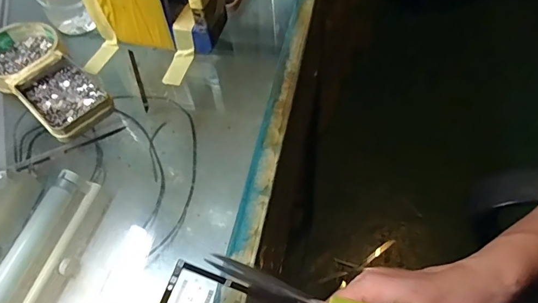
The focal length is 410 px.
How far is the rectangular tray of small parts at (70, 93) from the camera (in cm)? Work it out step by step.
Endpoints: (40, 67), (94, 125)
True size ≈ 7.6 cm
Size in pixels = √((94 - 40)² + (125 - 67)²) = 79 px
Distance = focal length × true size / size in pixels = 410 × 7.6 / 79 = 39.4 cm
